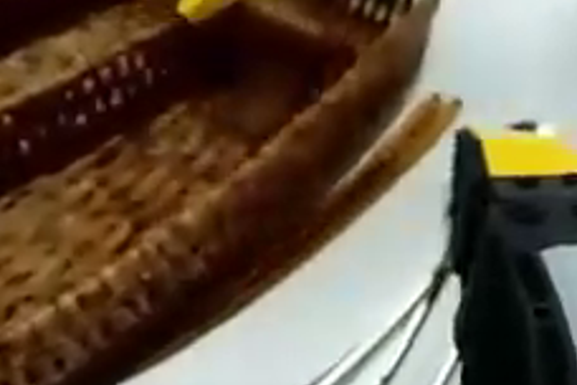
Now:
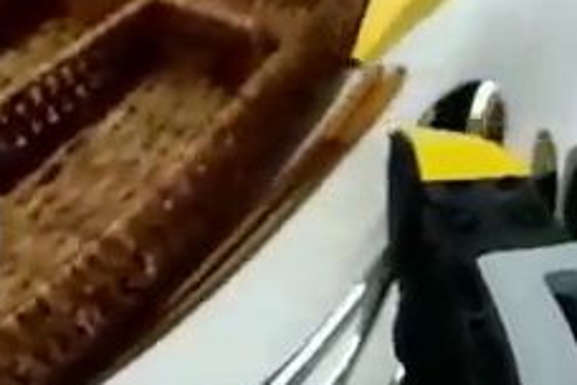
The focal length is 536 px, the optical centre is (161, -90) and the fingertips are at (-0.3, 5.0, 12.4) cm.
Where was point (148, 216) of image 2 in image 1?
[223, 209]
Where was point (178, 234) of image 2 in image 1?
[236, 231]
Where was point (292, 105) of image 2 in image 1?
[359, 119]
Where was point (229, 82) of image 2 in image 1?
[307, 88]
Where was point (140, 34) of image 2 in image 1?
[218, 31]
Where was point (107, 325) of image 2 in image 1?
[152, 315]
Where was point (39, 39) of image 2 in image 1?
[105, 22]
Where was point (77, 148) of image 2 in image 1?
[135, 135]
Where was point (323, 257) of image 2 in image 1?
[369, 273]
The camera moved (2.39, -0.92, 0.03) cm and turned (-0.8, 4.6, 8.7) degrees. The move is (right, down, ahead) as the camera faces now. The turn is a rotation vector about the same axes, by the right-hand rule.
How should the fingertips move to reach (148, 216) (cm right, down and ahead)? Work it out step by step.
Match in image 1: (223, 209)
Lens distortion: too large to triangulate
Estimated depth ~ 14.8 cm
Right of the camera ~ -0.4 cm
Down from the camera ~ 9.6 cm
From the fingertips = (right, down, depth) - fingertips = (-0.4, 9.6, 14.8) - (-0.3, 5.0, 12.4) = (-0.1, 4.6, 2.4) cm
Between the fingers? no
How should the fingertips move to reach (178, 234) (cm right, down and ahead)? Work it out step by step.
Match in image 1: (236, 231)
Lens distortion: too large to triangulate
Estimated depth ~ 16.2 cm
Right of the camera ~ 0.6 cm
Down from the camera ~ 11.3 cm
From the fingertips = (right, down, depth) - fingertips = (0.6, 11.3, 16.2) - (-0.3, 5.0, 12.4) = (0.9, 6.3, 3.8) cm
Between the fingers? no
